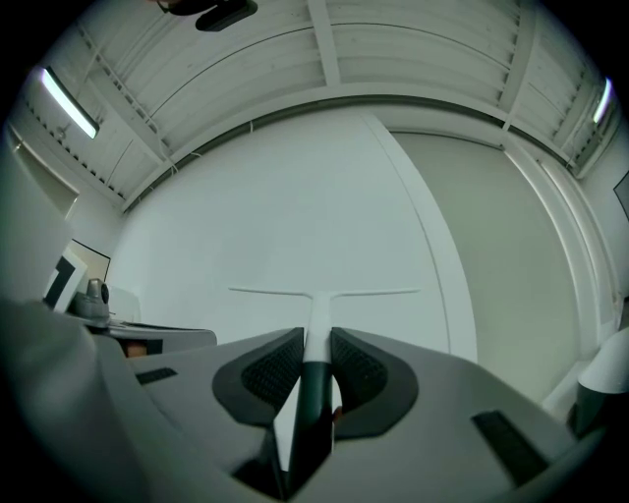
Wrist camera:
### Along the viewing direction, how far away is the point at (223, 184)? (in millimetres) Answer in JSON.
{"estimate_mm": 745}

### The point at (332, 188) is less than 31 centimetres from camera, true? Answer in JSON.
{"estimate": false}

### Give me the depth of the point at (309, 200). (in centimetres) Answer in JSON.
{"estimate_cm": 52.9}

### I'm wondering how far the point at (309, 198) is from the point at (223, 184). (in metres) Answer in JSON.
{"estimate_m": 0.602}

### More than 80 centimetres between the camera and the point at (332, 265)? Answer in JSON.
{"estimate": false}

